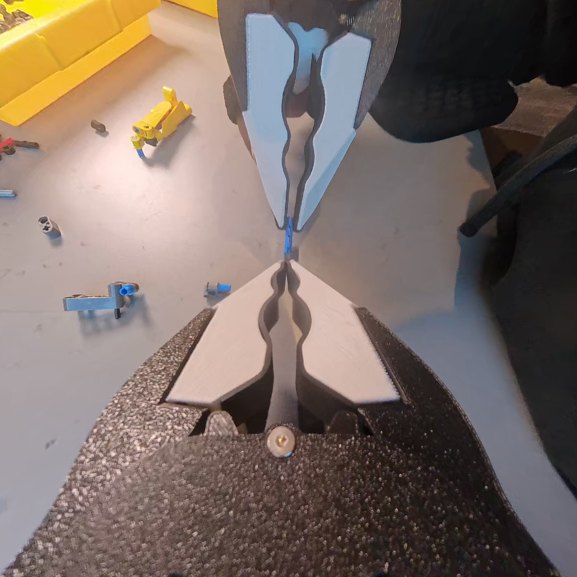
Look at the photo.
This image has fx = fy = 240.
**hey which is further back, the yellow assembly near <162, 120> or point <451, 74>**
point <451, 74>

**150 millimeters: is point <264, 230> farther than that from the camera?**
yes

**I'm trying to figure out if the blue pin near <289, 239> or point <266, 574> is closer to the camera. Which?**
point <266, 574>

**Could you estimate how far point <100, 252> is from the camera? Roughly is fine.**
about 179 millimeters

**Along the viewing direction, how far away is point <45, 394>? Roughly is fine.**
about 143 millimeters

